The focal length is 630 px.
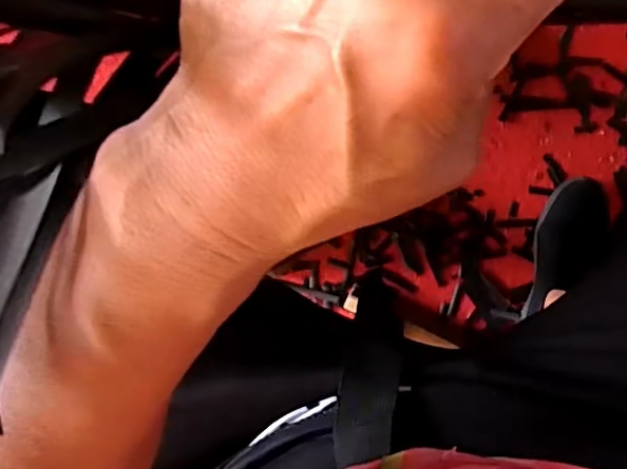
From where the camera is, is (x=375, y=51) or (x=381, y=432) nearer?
(x=375, y=51)

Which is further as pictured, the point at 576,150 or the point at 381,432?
the point at 576,150

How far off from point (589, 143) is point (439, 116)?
68.9cm

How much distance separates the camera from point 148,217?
0.548 feet

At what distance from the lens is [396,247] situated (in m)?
0.770

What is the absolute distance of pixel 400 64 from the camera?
5.02 inches

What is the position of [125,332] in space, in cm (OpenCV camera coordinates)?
(-4.4, 2.4, 17.5)

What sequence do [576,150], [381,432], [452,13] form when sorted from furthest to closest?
[576,150]
[381,432]
[452,13]

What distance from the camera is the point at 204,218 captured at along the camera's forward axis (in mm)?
162

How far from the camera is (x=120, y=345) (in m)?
0.177

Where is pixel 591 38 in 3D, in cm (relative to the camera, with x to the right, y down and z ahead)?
(34.4, -24.7, 73.3)

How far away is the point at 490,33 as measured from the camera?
0.432 feet

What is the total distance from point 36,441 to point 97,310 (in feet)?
0.145

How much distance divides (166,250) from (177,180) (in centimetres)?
1.7

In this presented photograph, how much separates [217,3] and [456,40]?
6.0cm

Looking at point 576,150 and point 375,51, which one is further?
point 576,150

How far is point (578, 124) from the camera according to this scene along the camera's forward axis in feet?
2.433

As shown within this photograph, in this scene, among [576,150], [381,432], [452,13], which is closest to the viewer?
[452,13]

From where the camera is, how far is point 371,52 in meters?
0.129

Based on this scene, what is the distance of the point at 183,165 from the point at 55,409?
0.075 metres

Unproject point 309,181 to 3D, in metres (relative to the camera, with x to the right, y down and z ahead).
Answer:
(0.001, -0.012, 0.151)

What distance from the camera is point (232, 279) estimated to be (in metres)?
0.170

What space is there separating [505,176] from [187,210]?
25.82 inches
